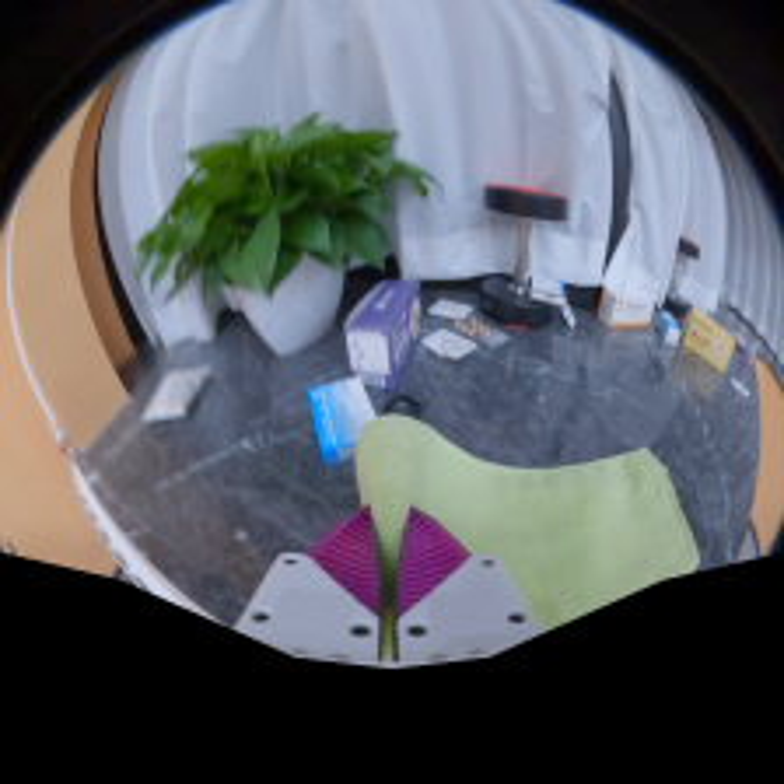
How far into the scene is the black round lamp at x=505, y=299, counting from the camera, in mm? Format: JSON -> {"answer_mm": 535}
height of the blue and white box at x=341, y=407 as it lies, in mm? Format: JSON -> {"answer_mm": 26}
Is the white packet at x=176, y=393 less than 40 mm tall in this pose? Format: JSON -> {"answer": true}
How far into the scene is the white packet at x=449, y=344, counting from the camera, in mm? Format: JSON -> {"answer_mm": 502}
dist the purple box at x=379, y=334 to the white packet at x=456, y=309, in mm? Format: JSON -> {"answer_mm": 283}
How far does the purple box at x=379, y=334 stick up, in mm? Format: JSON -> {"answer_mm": 94}
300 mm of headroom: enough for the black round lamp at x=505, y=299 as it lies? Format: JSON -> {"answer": true}
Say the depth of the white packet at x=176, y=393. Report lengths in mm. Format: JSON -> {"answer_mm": 426}
